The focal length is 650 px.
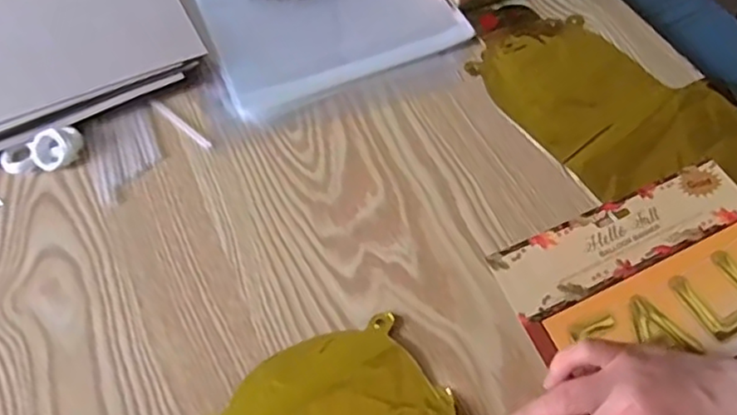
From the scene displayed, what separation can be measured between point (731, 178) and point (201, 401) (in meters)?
0.386

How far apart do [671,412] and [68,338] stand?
0.354m

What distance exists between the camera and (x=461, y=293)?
426mm

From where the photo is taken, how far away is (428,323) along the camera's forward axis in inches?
16.47

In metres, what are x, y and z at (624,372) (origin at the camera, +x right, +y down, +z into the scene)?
(0.141, 0.091, 0.347)

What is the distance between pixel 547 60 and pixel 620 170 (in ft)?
0.396

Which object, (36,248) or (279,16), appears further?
(279,16)

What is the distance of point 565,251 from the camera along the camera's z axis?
433mm

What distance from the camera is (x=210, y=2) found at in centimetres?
58.9

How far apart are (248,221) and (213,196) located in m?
0.034

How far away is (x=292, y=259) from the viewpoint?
0.455 m

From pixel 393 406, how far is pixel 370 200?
0.475ft

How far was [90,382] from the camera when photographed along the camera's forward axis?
427mm

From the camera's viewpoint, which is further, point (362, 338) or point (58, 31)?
point (58, 31)

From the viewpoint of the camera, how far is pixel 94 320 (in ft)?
1.468

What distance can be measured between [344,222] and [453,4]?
23.0cm

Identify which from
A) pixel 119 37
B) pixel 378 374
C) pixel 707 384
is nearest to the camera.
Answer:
pixel 707 384

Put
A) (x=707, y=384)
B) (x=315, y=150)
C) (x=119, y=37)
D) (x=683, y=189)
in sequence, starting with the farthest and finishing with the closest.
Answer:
(x=119, y=37), (x=315, y=150), (x=683, y=189), (x=707, y=384)

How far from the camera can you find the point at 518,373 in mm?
395

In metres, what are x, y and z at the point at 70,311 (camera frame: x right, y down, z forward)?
(-0.178, 0.061, 0.453)

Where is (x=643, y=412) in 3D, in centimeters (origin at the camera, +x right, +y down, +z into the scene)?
(14.2, 10.5, 32.6)

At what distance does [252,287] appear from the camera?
0.446 meters

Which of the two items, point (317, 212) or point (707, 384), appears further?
point (317, 212)
